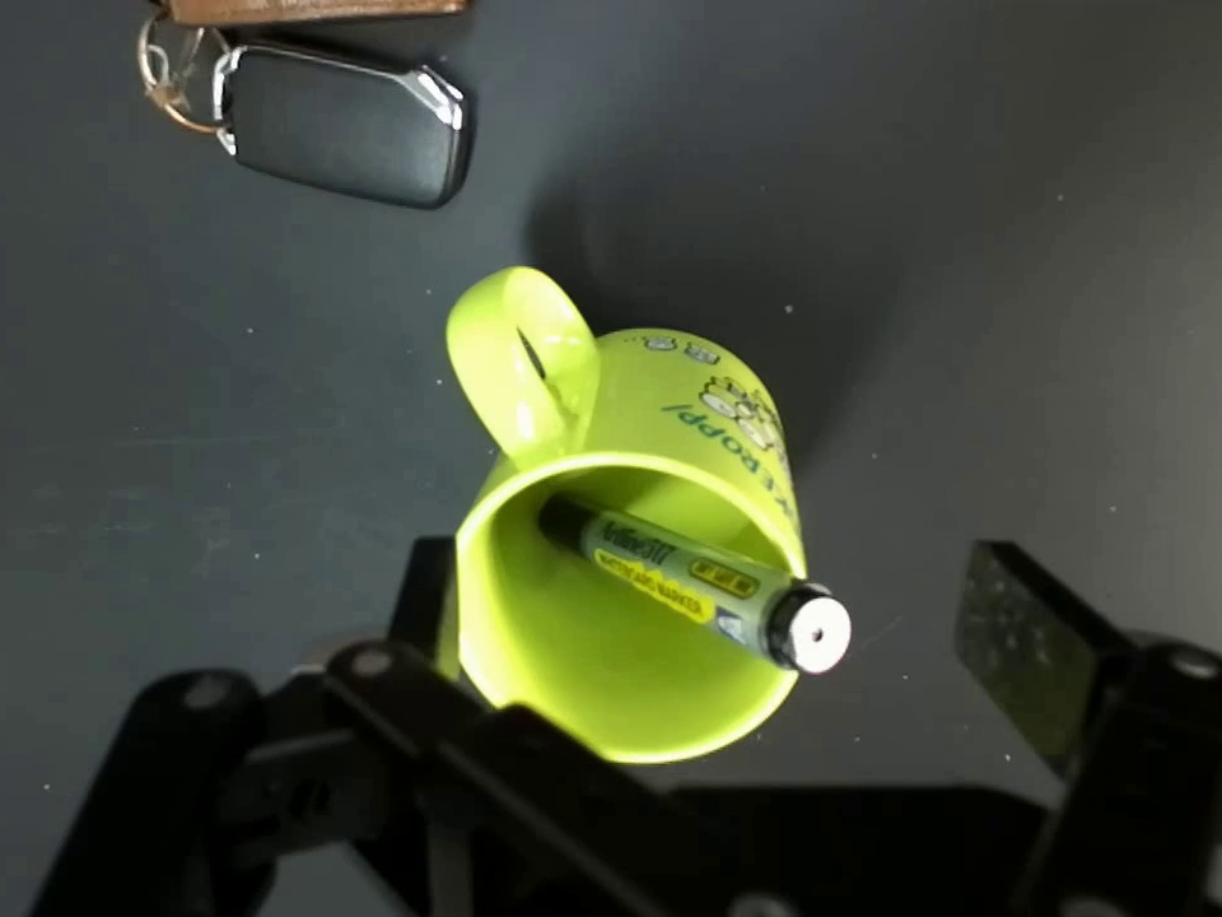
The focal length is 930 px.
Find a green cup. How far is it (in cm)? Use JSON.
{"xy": [629, 418], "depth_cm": 21.4}
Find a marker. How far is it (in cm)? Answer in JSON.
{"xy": [775, 613], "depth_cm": 18.9}
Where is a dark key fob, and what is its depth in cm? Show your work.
Location: (346, 125)
Opposite edges: (215, 106), (467, 144)
Size in the image = √((467 − 215)² + (144 − 106)²) = 255 px
Physical size ≈ 7.4 cm
Distance = focal length × physical size / size in the image = 930 × 7.4 / 255 = 27.0 cm
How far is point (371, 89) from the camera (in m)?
0.258
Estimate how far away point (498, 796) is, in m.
0.085
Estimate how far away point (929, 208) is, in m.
0.259
